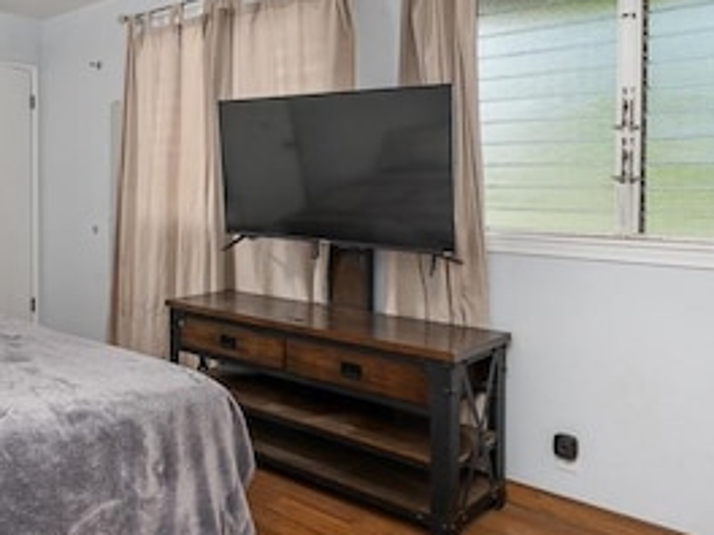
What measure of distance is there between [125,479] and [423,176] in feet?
5.50

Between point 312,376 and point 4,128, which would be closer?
point 312,376

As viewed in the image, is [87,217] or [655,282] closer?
[655,282]

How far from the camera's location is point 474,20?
3.10 m

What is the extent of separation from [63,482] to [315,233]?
1854mm

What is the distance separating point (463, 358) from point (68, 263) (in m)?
3.20

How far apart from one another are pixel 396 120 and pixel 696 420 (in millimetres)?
1452

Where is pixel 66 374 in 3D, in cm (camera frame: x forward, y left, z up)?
(205, 84, -31)

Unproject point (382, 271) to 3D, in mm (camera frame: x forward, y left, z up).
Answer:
(3459, -82, -8)

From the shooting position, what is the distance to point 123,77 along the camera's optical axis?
177 inches

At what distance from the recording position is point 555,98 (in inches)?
125

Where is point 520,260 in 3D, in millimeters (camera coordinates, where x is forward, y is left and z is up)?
(3225, -604, 42)

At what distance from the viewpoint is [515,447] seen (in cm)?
332

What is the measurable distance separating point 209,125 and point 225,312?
1129 mm

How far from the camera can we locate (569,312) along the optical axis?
3.15 meters

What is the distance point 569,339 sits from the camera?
3.16 meters

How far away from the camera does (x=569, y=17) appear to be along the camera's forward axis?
310 centimetres

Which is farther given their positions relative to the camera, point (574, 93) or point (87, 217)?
point (87, 217)

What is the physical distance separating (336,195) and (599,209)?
3.23 ft

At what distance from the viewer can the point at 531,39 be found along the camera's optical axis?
10.4 feet

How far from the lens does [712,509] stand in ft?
9.76
